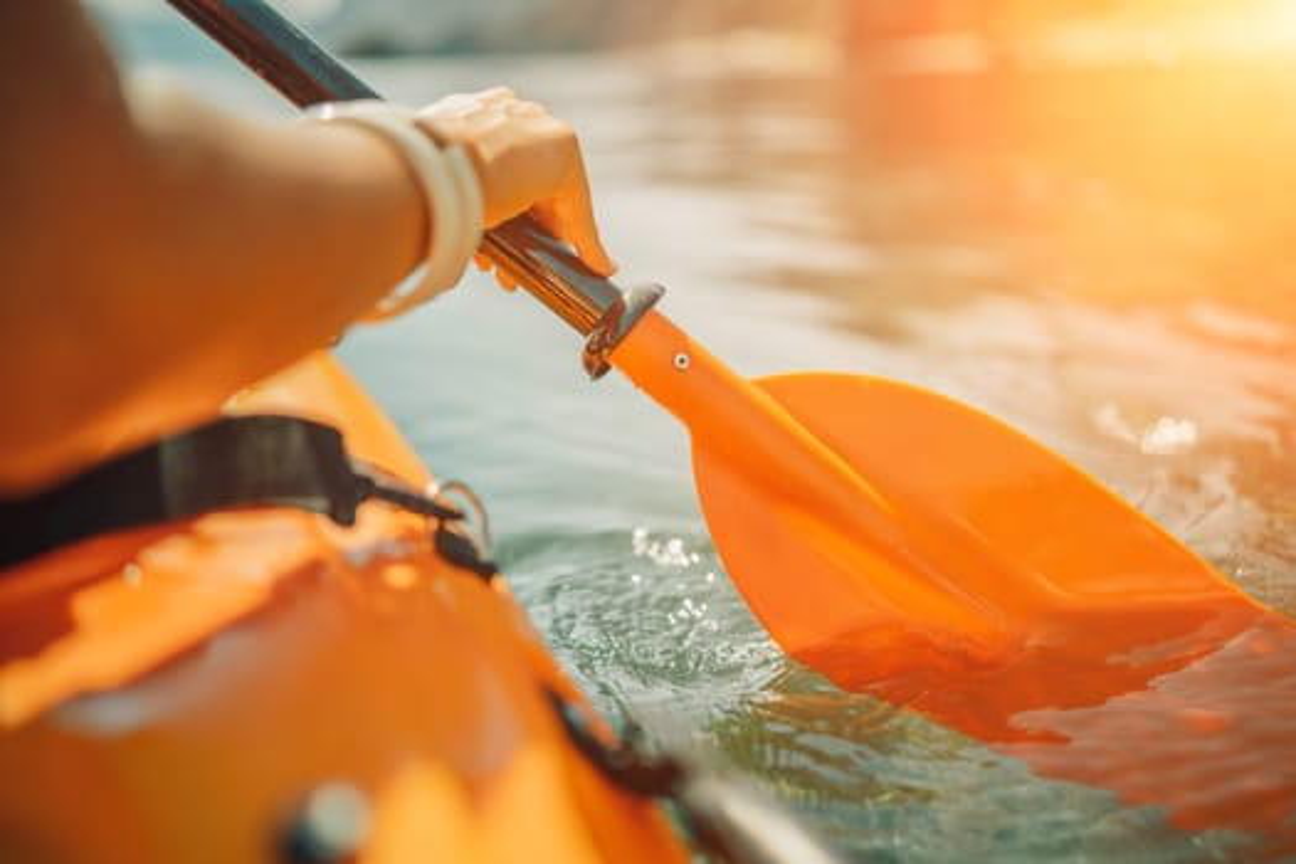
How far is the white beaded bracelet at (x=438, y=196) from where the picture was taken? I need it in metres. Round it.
0.58 m.
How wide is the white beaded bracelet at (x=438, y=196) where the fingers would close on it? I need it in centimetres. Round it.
6 cm.
